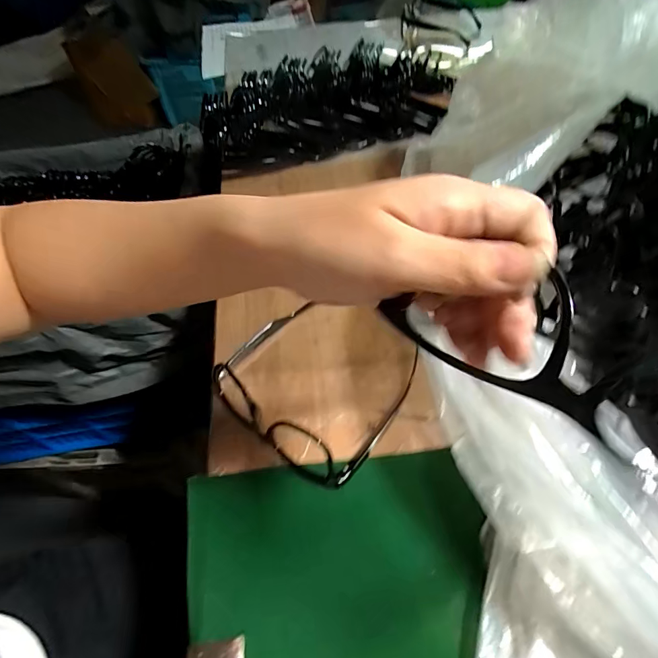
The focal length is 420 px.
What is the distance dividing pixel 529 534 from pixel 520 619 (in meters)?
0.051

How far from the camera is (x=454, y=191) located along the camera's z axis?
0.158 meters

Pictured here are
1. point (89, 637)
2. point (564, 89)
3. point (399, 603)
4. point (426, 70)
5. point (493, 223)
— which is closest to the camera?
point (493, 223)

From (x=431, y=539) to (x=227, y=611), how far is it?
0.488ft

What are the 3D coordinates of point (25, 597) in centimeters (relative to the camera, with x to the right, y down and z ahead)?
(-24.5, 21.7, 33.6)

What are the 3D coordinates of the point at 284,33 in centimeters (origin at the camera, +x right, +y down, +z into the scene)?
(-9.5, -62.6, 88.2)

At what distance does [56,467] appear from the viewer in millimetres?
814

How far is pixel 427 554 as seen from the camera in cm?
29.4

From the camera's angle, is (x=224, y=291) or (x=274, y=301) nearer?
(x=224, y=291)

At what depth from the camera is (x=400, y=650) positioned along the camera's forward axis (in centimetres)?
26.4

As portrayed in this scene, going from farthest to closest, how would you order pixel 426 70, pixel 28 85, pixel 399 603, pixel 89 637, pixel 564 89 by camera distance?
1. pixel 28 85
2. pixel 426 70
3. pixel 564 89
4. pixel 89 637
5. pixel 399 603

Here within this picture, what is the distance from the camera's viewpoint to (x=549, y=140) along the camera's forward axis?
339 mm

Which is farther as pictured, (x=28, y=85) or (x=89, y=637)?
(x=28, y=85)

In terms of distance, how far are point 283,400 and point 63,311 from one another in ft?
0.588

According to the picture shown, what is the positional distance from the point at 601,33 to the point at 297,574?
1.593 ft

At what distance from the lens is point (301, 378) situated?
37.8cm

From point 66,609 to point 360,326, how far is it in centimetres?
34.0

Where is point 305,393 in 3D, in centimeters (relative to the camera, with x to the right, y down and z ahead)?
(-2.1, 5.7, 36.8)

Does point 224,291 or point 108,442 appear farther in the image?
point 108,442

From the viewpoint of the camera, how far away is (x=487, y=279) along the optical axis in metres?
0.150

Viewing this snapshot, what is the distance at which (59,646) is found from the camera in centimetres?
31.1

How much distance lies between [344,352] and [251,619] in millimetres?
217

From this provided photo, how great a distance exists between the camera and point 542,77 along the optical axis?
392 millimetres
